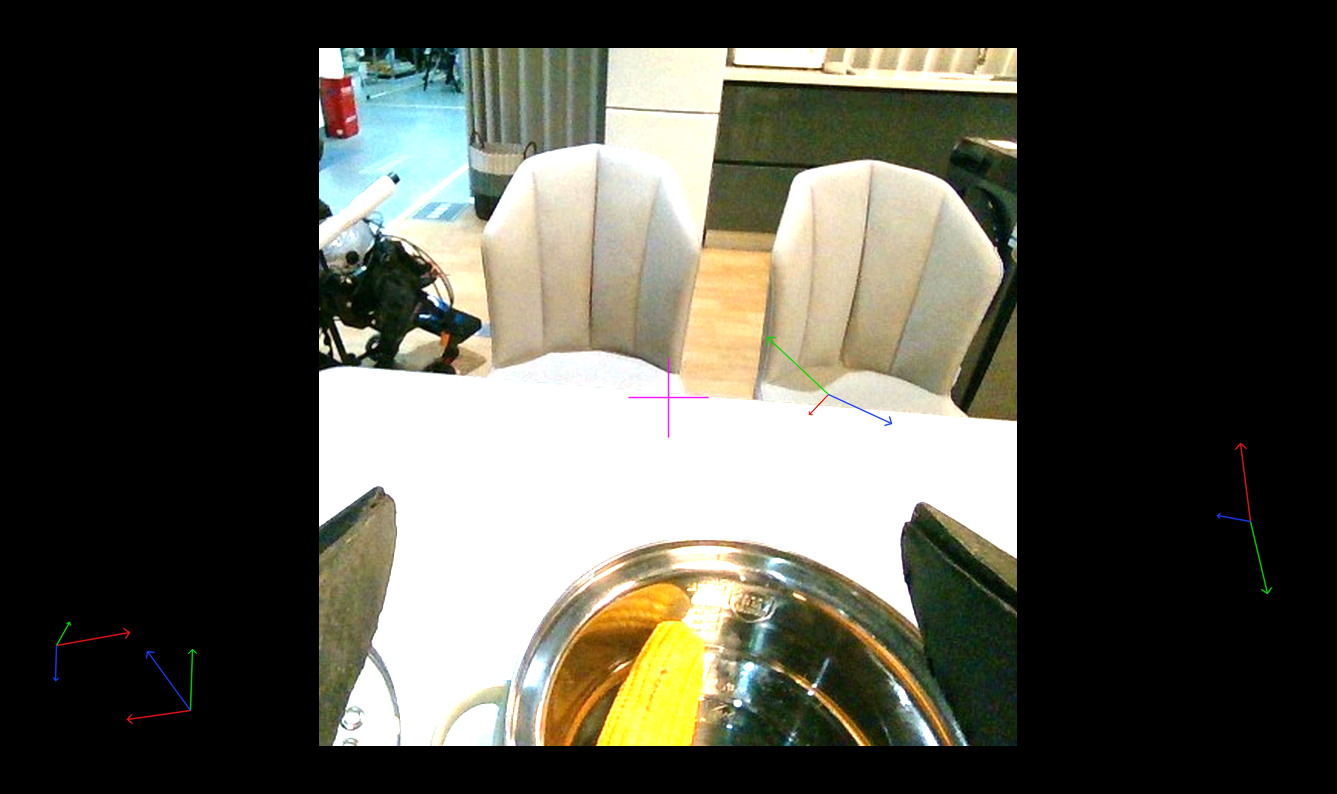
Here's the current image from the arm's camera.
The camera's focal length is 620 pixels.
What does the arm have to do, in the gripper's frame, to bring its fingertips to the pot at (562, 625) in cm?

Left 2.4 centimeters, then down 21.6 centimeters, then forward 15.1 centimeters.

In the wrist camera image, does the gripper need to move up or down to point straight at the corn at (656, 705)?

Down.

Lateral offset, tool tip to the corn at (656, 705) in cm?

Right 2.8 centimeters.

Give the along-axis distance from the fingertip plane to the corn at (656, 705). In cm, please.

12.4 centimeters.

